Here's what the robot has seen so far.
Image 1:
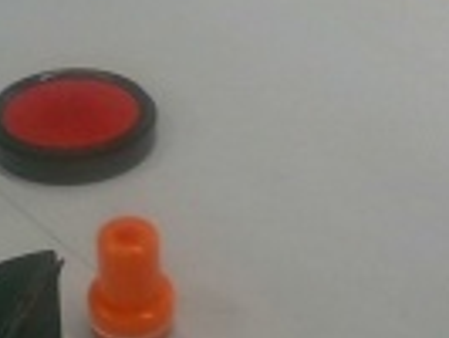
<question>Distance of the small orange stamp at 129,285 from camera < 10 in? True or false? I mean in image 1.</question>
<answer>True.</answer>
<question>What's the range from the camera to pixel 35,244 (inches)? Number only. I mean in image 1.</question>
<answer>10.0</answer>
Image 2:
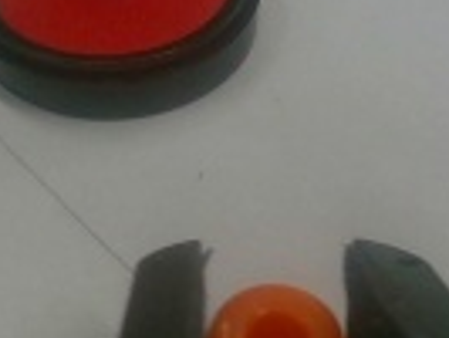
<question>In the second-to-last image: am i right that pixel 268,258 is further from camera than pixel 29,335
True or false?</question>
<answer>True.</answer>
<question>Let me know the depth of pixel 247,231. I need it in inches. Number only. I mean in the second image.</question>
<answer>5.8</answer>
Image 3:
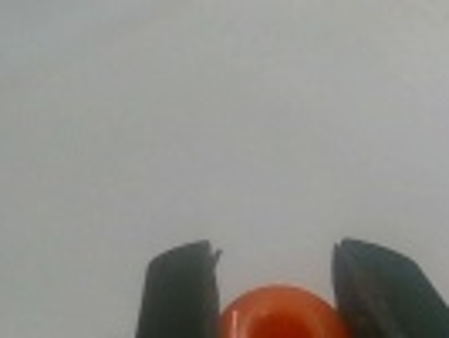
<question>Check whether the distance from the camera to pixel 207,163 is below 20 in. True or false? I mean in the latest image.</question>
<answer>True.</answer>
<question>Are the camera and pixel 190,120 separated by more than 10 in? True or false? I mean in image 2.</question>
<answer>False.</answer>
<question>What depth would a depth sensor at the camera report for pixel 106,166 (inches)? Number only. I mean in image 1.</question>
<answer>11.2</answer>
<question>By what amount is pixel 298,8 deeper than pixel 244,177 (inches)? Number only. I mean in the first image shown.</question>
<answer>5.2</answer>
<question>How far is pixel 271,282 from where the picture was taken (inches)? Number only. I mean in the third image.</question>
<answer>8.9</answer>
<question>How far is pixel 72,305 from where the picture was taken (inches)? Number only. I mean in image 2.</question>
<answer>5.3</answer>
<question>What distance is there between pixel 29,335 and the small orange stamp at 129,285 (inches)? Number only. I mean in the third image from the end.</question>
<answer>4.8</answer>
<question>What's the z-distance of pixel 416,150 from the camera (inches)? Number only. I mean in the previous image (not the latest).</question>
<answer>6.3</answer>
